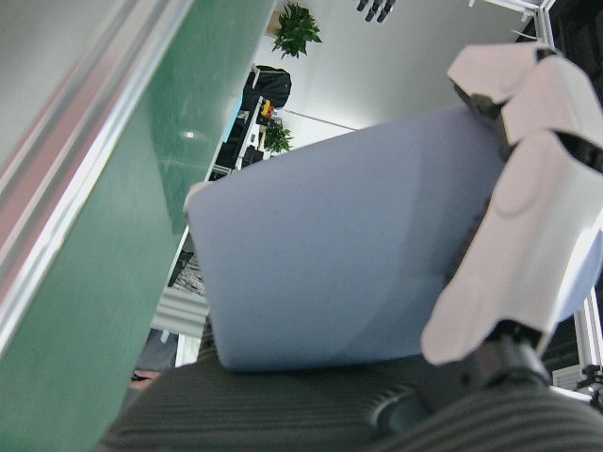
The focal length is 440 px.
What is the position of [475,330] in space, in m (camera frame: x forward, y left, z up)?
(0.088, -0.035, -0.020)

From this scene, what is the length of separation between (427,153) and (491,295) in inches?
1.82

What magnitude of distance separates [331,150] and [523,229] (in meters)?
0.057

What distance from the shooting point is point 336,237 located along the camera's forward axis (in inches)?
5.26

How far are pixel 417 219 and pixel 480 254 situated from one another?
25 mm

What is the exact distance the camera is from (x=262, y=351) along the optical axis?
134mm

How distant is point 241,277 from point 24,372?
19.1 centimetres

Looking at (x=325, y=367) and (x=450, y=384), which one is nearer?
(x=450, y=384)

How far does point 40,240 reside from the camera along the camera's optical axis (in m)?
0.241

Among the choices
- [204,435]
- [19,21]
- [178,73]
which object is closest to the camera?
[204,435]

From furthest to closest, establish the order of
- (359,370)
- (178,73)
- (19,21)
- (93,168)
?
(19,21), (178,73), (93,168), (359,370)

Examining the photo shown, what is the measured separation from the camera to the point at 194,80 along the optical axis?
42.5 centimetres

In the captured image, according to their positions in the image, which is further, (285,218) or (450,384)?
(285,218)

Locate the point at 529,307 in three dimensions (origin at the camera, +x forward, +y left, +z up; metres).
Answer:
(0.083, -0.043, -0.015)

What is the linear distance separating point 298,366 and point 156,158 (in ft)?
0.969

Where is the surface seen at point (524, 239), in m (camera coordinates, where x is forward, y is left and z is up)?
(0.085, -0.043, -0.002)

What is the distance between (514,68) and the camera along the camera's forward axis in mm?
105

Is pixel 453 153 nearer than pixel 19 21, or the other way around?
pixel 453 153

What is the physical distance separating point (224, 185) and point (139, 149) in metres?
0.229

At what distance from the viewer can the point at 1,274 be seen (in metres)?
0.226

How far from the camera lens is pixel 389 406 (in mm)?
90

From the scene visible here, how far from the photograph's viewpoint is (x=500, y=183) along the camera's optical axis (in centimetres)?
9.5

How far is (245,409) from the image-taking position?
9.3 centimetres
